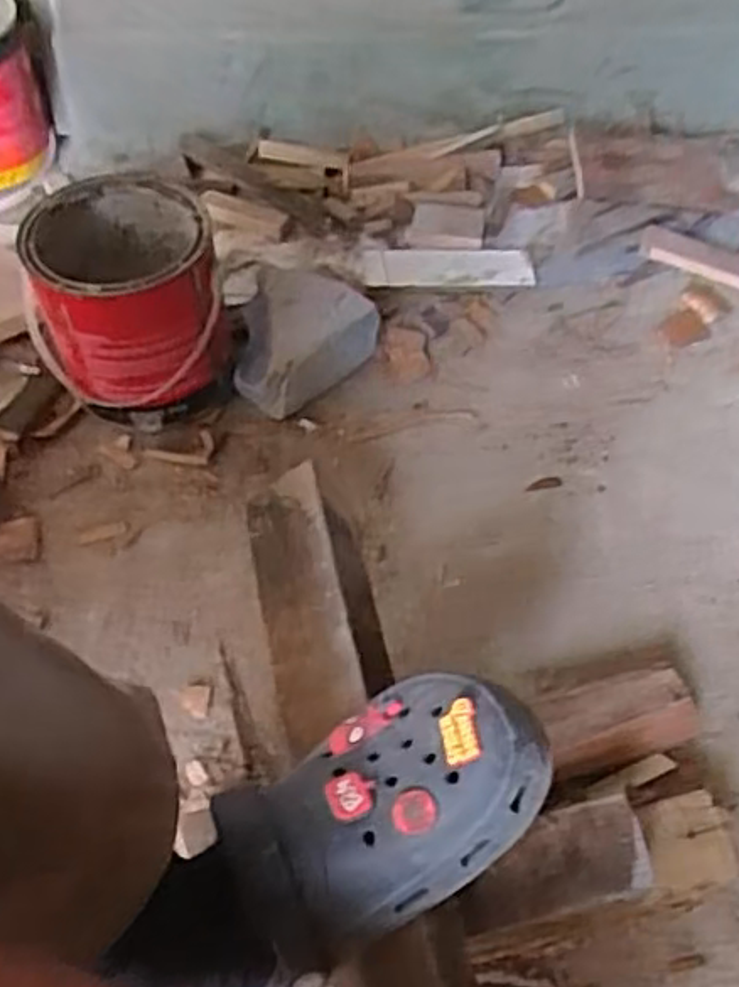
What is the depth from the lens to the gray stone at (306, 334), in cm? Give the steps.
Edge pixels: (280, 267), (280, 421)
Real span across the view ≈ 14.3 cm
Span in pixels = 421 − 267 = 154 px
Focal length ≈ 960 px
Distance from the camera = focal length × real span / span in pixels = 960 × 14.3 / 154 = 89.1 cm
